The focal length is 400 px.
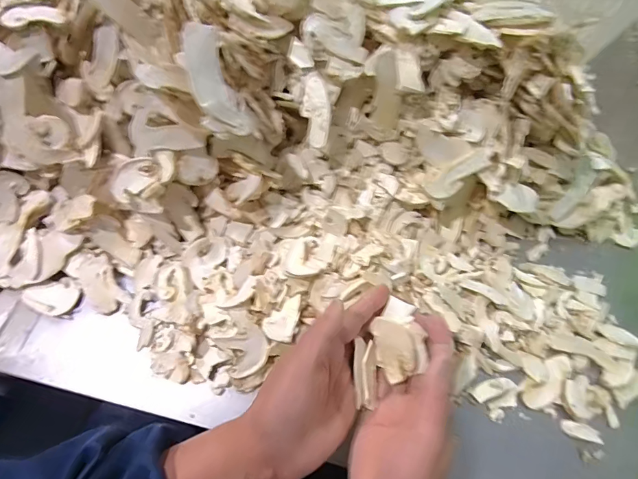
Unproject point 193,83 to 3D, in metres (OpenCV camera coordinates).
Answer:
(-0.118, -0.146, 0.373)

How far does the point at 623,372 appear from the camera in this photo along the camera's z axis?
42.4 centimetres

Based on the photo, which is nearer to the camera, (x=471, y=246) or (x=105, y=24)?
(x=105, y=24)

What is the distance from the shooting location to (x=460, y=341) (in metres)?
0.423

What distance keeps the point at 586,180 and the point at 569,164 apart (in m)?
0.028

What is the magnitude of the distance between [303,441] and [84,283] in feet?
1.002

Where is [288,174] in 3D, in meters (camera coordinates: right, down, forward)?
(-0.037, -0.079, 0.488)

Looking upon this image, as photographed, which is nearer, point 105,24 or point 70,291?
point 105,24

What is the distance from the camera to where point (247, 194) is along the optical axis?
1.456ft

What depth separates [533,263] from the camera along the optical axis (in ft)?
1.583

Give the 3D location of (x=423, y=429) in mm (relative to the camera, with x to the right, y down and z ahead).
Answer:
(77, 139, 292)

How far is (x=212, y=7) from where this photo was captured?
406 millimetres

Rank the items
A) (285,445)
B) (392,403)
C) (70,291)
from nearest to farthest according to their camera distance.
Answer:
1. (285,445)
2. (392,403)
3. (70,291)

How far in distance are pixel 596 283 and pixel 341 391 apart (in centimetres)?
35.6

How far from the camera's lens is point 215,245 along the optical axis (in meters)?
0.464

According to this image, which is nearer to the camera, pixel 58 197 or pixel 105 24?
pixel 105 24

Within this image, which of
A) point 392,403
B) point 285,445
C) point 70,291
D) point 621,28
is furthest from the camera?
point 621,28

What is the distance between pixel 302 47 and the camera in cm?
43.9

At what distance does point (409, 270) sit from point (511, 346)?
0.438 ft

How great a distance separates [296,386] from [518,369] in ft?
0.890

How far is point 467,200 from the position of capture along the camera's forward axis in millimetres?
487

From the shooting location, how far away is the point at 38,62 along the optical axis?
40.9 cm

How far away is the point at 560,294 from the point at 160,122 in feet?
1.625
